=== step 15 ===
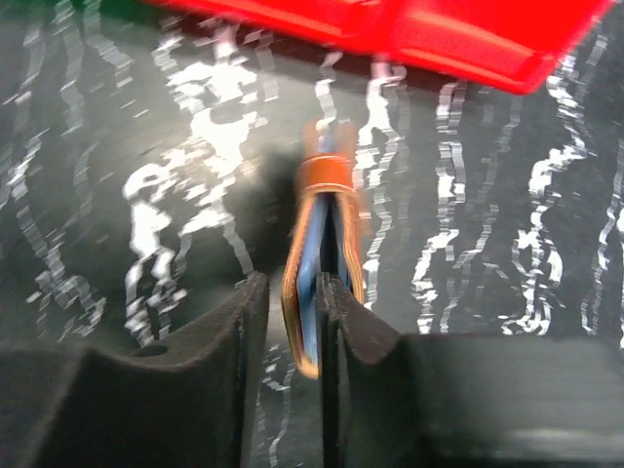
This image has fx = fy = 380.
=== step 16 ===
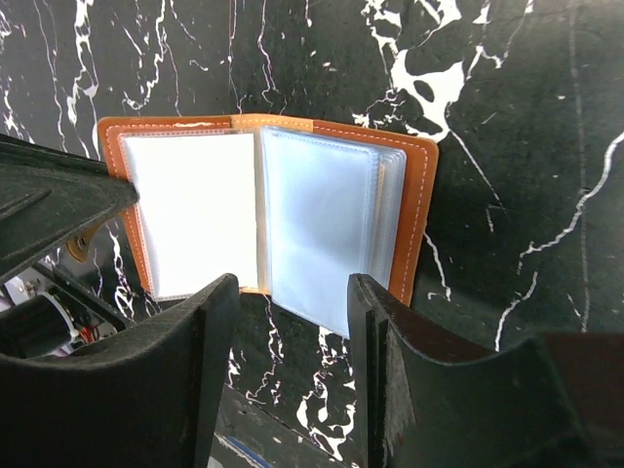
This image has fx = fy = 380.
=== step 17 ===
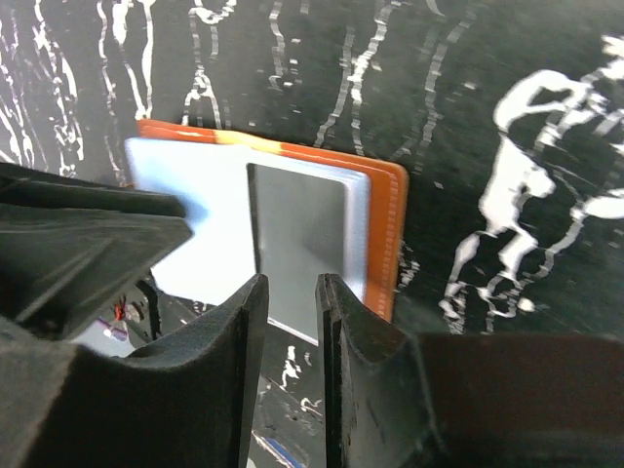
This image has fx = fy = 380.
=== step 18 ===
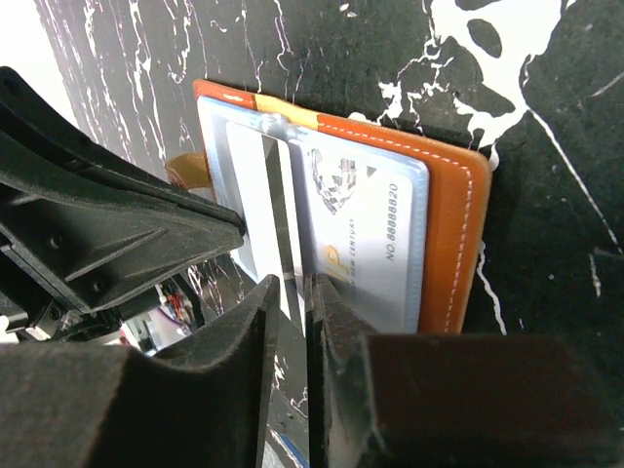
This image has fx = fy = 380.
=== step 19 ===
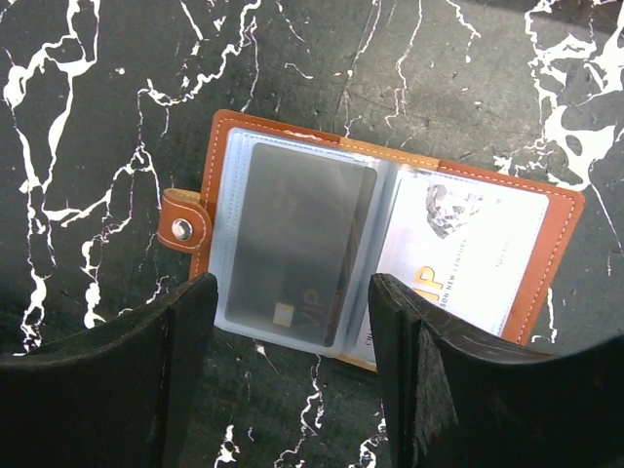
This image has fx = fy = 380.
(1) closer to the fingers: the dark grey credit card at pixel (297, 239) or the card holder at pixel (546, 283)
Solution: The dark grey credit card
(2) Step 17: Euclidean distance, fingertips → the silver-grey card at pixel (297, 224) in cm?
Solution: 3.1 cm
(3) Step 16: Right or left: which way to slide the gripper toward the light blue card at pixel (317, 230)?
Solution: Right
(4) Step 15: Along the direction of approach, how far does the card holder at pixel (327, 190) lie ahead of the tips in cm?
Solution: 2.6 cm
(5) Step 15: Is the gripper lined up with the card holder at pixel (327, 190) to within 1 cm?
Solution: No
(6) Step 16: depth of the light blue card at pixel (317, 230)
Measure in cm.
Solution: 17.6 cm
